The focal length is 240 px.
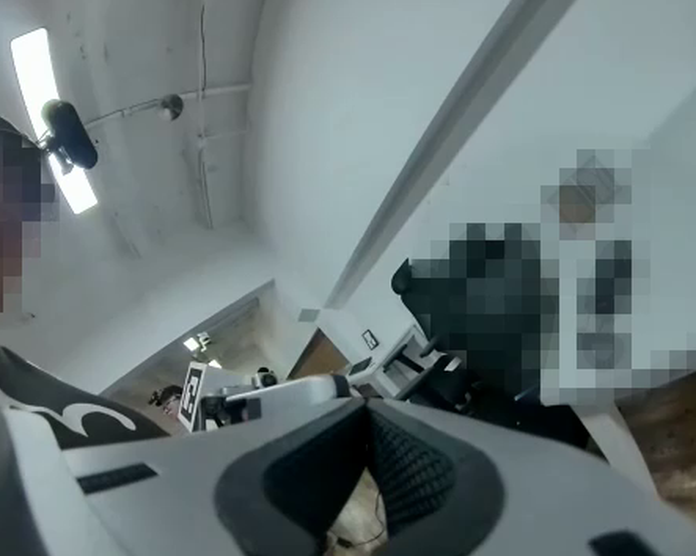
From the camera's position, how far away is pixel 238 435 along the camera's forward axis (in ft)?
0.23

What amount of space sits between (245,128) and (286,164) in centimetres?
61.8

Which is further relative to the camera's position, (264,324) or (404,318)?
(264,324)

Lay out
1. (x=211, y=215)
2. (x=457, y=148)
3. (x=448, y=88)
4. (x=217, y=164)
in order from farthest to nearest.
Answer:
(x=211, y=215)
(x=217, y=164)
(x=457, y=148)
(x=448, y=88)

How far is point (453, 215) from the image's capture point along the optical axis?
3.805ft

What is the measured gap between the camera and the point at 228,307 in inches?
91.40

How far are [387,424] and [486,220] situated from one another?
1.22 m

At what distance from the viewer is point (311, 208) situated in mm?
1759

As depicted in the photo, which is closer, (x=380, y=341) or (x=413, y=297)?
(x=413, y=297)

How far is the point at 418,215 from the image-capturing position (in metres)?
1.31

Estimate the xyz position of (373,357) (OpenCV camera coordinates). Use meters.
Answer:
(0.194, 0.641, 1.844)

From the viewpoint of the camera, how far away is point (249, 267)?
253.5 cm

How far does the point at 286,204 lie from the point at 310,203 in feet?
1.14

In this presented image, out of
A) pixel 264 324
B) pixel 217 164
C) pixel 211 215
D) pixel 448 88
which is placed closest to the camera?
pixel 448 88

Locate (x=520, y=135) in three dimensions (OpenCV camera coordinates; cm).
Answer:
(69.6, -60.6, 74.8)

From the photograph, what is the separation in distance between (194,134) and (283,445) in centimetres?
228.8

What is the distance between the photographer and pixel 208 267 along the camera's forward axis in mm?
2393

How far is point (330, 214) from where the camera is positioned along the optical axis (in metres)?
1.65

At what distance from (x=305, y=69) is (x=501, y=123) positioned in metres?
1.13

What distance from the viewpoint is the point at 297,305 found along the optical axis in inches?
97.96

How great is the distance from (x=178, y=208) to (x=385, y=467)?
290.6 cm

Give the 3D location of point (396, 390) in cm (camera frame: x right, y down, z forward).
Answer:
(32.2, 77.6, 151.0)
